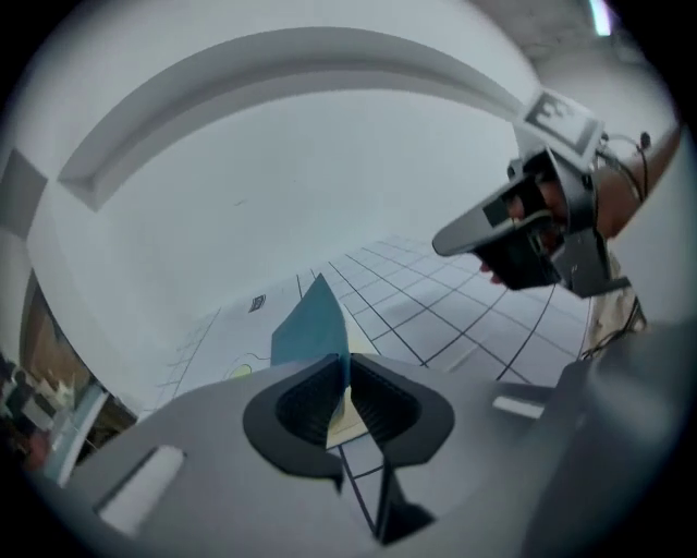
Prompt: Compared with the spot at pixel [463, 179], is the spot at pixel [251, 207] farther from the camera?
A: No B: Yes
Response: A: No

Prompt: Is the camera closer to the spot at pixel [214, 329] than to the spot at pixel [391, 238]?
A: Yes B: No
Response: A: Yes

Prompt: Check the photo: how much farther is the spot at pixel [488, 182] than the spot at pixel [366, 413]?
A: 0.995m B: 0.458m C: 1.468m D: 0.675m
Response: D: 0.675m

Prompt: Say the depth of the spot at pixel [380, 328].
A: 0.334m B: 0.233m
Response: B: 0.233m

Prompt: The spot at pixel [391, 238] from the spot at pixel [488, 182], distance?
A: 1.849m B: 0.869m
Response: B: 0.869m

